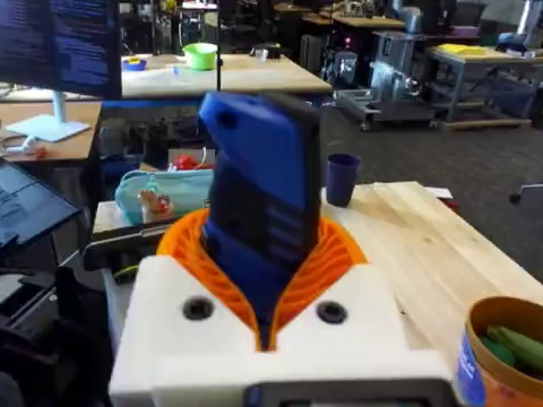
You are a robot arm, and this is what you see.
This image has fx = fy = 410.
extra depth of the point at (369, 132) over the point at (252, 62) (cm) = 111
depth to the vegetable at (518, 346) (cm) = 52
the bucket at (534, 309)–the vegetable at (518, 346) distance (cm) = 6
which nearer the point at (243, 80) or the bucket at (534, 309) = bucket at (534, 309)
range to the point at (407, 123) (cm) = 448
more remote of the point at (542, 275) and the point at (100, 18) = point at (542, 275)
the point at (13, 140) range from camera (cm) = 137
